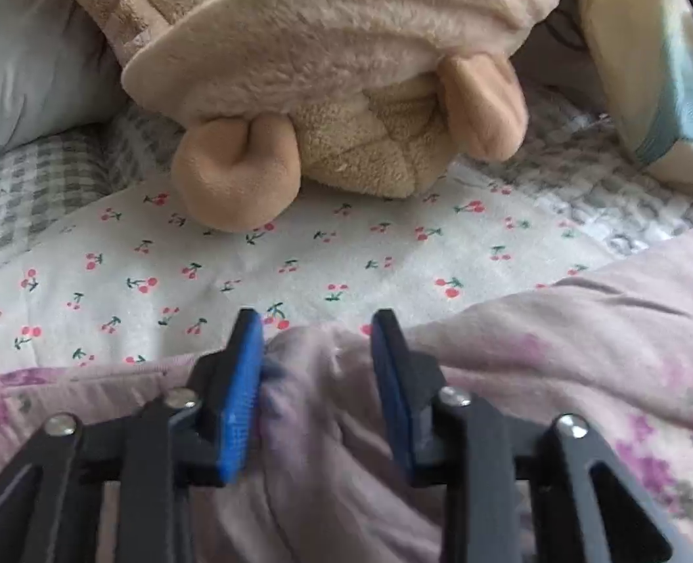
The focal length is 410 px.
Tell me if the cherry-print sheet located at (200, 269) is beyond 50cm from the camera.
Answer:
Nope
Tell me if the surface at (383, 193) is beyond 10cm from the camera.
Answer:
Yep
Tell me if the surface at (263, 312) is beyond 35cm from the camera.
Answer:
Nope
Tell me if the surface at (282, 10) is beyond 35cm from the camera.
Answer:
Nope
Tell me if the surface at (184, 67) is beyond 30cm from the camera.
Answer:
Nope
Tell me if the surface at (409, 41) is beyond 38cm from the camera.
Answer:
Nope
